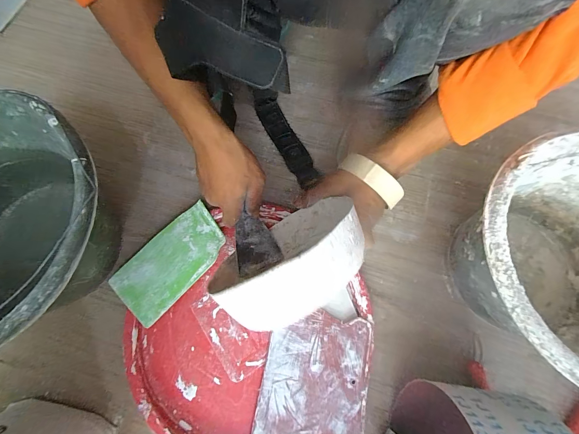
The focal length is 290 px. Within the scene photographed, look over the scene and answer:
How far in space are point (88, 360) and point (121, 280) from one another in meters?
0.104

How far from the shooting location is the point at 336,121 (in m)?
0.462

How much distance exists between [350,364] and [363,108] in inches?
13.21

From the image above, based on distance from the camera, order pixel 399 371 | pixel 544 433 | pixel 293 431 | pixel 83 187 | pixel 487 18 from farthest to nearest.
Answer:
pixel 399 371
pixel 293 431
pixel 544 433
pixel 83 187
pixel 487 18

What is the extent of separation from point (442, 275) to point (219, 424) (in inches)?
13.27

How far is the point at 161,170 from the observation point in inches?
16.38

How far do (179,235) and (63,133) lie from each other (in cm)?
17.3

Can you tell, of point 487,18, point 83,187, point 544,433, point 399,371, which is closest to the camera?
point 487,18

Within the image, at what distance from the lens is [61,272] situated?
0.219 metres

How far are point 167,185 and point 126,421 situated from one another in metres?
0.294

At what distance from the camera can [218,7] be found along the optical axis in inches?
7.86

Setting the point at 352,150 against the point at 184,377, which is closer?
the point at 184,377

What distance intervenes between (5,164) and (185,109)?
23.6cm

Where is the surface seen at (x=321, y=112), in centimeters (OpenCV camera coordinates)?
(5.0, -17.0, 46.6)

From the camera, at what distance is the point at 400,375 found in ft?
1.253

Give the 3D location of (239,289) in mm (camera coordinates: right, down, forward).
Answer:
(-41, 58, 237)

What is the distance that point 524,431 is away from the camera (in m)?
0.274

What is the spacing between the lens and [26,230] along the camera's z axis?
0.350 metres

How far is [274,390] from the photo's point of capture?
348mm

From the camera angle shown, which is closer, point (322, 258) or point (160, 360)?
point (322, 258)

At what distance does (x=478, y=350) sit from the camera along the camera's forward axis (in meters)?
0.387

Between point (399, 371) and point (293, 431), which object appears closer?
point (293, 431)

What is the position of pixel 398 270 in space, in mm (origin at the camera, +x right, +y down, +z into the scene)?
(150, 73, 423)
